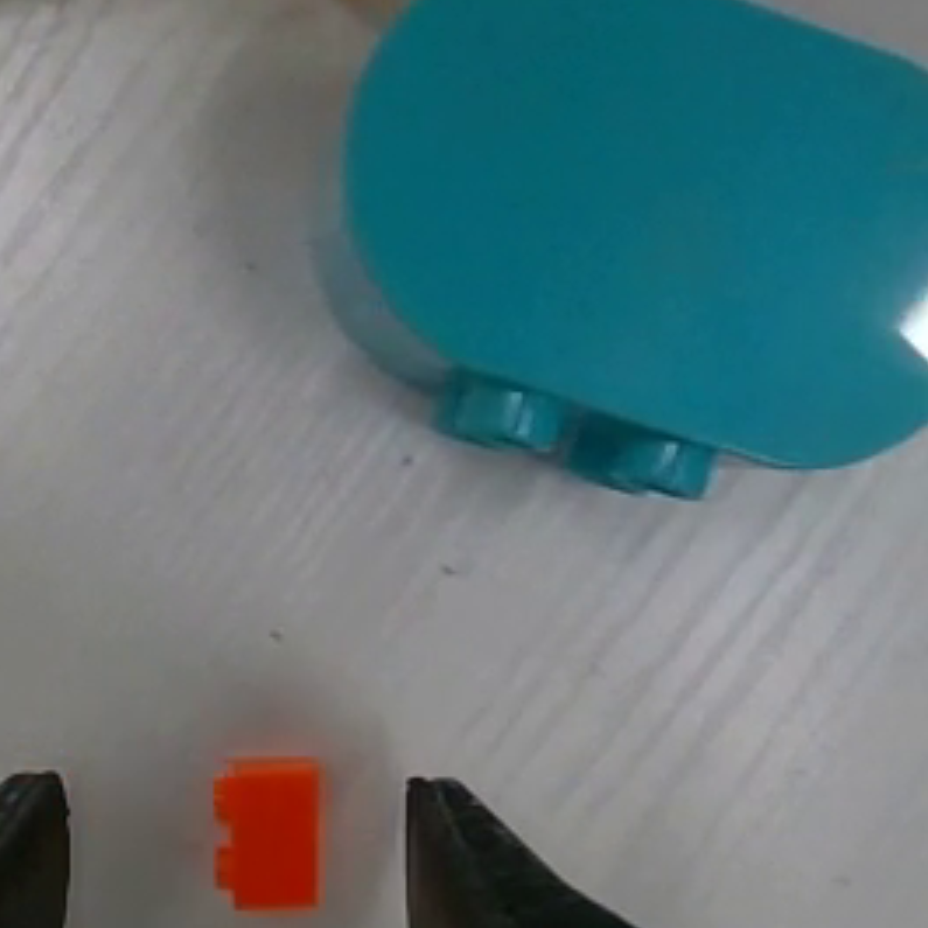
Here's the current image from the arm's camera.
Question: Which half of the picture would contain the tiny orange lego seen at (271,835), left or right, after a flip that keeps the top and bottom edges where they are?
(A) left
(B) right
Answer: B

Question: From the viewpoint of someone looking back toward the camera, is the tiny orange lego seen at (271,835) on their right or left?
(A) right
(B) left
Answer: A

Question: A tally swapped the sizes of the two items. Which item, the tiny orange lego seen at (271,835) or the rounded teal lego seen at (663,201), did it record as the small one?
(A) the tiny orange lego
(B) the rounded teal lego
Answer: B

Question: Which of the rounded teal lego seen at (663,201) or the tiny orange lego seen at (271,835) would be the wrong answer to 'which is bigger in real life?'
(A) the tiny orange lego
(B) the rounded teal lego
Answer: A

